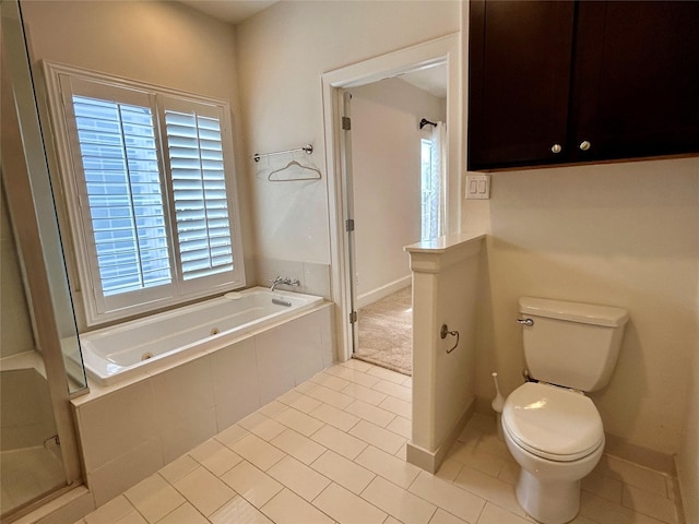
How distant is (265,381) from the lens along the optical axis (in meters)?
2.30

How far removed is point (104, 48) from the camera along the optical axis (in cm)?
227

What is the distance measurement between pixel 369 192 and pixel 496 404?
2.72 m

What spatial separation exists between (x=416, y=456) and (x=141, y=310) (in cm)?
207

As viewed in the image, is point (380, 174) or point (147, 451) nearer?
point (147, 451)

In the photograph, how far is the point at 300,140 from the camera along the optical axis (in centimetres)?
276

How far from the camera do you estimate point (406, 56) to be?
2119 millimetres

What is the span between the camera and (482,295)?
2039mm

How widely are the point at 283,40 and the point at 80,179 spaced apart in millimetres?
1718

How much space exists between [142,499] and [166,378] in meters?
0.52

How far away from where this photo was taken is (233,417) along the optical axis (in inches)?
83.6

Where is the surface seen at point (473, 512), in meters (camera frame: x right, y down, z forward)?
(0.52, 1.04, 1.48)

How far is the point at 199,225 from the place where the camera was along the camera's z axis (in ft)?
9.23

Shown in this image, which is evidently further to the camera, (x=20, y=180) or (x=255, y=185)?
(x=255, y=185)

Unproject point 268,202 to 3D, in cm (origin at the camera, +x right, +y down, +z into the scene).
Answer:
(-70, -51, 308)

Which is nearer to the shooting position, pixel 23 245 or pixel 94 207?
pixel 23 245

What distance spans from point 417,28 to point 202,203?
1.95 m

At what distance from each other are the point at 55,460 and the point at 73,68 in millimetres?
2145

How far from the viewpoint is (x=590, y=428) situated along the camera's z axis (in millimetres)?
1364

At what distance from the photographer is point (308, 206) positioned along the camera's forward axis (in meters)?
2.82

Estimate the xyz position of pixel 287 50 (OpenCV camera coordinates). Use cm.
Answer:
(-47, -160, 269)

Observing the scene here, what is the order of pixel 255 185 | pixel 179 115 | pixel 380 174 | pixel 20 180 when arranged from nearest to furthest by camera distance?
pixel 20 180
pixel 179 115
pixel 255 185
pixel 380 174

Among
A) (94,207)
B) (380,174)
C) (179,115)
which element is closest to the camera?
(94,207)
